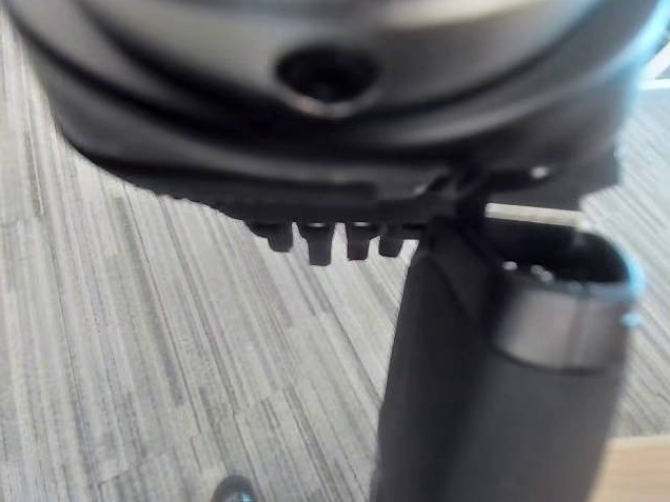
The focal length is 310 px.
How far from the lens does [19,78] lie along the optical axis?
73.3 centimetres

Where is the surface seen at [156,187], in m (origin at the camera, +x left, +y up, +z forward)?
(0.040, 0.014, 0.074)

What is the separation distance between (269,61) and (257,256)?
60.3 centimetres

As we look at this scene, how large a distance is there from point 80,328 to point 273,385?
1.033 ft

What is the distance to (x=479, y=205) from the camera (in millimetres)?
51

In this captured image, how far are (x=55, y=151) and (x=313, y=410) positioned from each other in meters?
0.719

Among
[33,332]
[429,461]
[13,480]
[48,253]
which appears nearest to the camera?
[429,461]

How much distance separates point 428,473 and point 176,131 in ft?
0.257

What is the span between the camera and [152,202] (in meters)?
0.653

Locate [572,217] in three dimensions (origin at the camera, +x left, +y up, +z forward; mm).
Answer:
(-37, 5, 48)

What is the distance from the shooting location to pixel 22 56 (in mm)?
764

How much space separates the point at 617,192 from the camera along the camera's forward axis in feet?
3.667

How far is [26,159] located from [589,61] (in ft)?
2.887

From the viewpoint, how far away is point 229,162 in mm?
66

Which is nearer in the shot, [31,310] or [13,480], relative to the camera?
[13,480]

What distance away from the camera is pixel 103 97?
0.209 feet

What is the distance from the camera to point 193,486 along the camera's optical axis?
0.429m

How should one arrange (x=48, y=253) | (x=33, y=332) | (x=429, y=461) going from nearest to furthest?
(x=429, y=461)
(x=33, y=332)
(x=48, y=253)

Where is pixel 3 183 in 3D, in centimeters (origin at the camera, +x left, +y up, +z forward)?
(60.8, 12.3, 60.0)

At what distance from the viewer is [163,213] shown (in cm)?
64.6

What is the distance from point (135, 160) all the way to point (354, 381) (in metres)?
0.555

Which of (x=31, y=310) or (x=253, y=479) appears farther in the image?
(x=31, y=310)

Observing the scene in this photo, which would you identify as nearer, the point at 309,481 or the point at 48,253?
the point at 309,481
